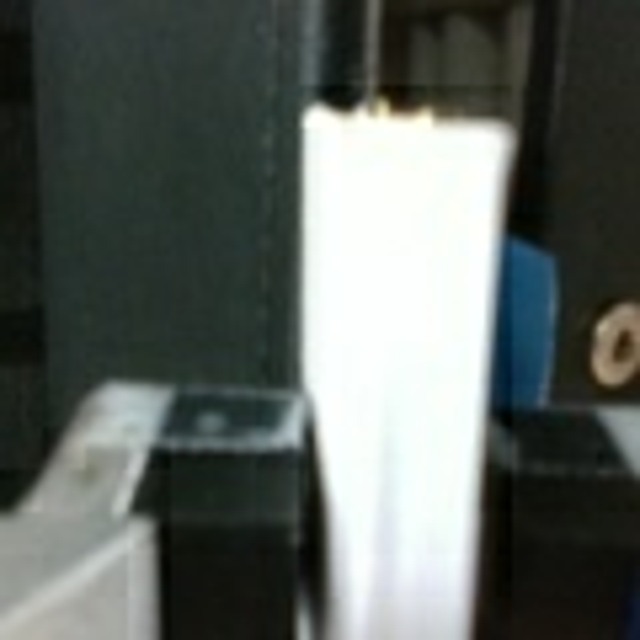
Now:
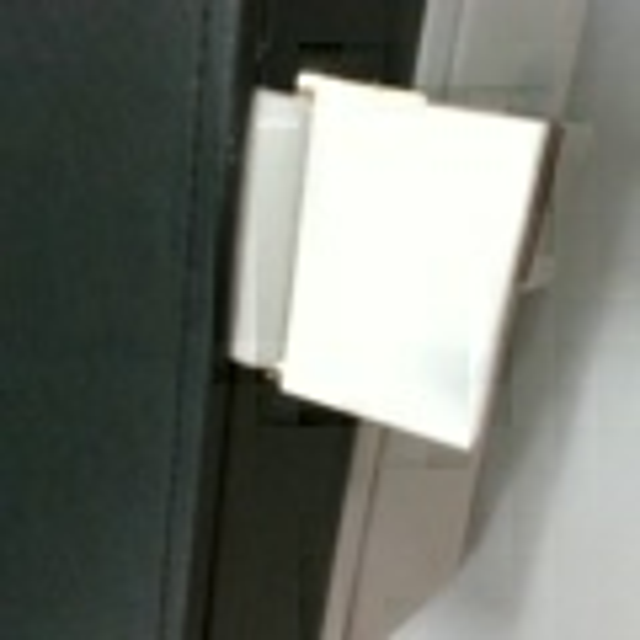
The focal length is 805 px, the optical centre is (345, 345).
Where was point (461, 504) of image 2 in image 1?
out of view
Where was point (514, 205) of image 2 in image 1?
out of view
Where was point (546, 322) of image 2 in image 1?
out of view
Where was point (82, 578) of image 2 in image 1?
out of view
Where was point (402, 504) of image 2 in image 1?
out of view
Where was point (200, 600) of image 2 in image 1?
out of view
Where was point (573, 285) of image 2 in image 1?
out of view
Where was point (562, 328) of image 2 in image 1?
out of view
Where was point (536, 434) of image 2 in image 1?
out of view
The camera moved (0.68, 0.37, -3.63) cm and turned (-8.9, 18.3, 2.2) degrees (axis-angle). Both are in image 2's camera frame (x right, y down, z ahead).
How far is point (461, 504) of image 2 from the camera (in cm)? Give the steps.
In image 1: out of view, so can't triangulate
Estimated depth ≈ 22.5 cm
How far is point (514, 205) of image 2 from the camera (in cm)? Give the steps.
In image 1: out of view, so can't triangulate
Estimated depth ≈ 10.1 cm
